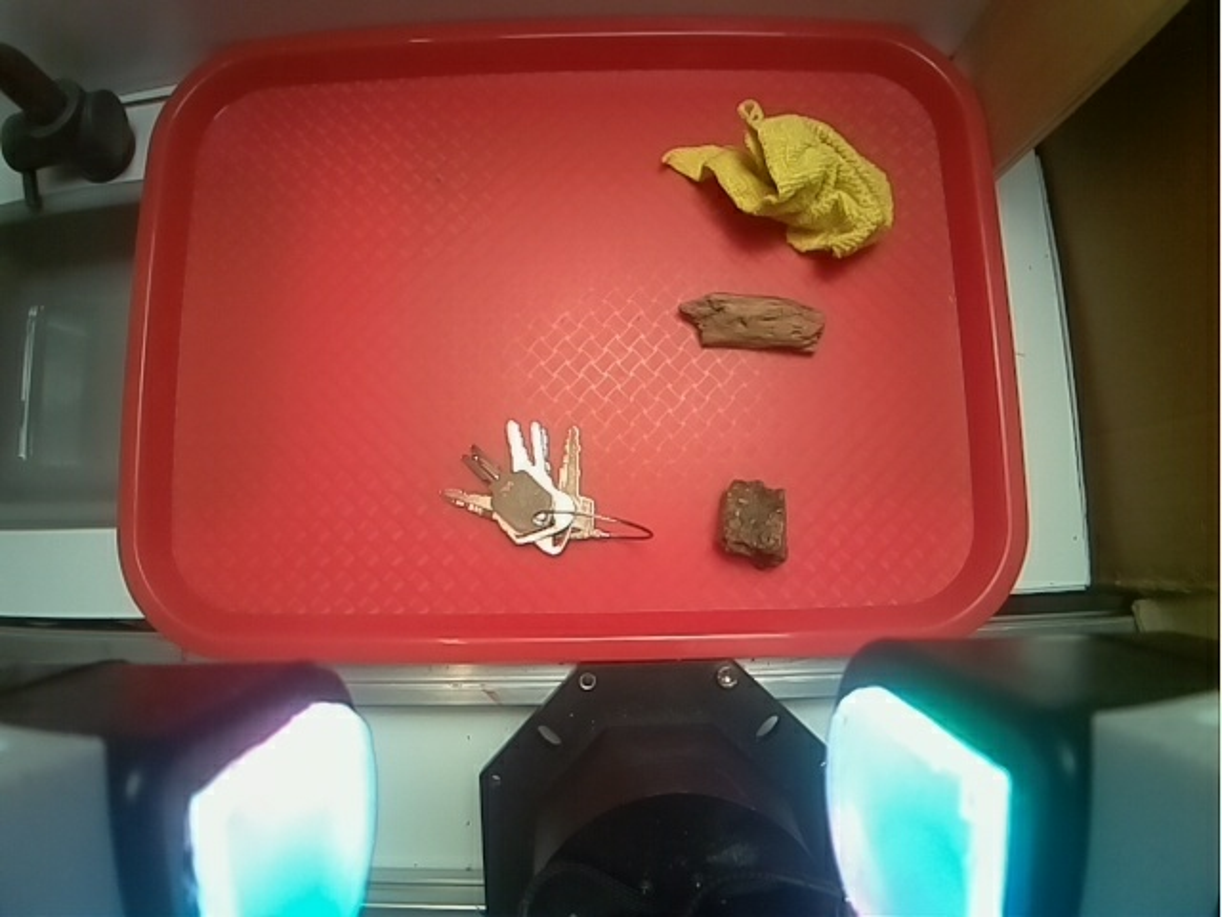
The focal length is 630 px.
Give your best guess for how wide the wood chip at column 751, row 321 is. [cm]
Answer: Something like 2.6 centimetres.
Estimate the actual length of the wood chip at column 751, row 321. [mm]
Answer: Looks like 67 millimetres.
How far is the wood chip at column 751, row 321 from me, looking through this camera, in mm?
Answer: I'd estimate 295 millimetres.
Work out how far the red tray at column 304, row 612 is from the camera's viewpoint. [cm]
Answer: 28.9 centimetres.
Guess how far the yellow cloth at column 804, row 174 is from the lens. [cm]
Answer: About 26.6 centimetres.
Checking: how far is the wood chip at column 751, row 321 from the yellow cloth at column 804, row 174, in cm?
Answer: That's roughly 6.7 centimetres.
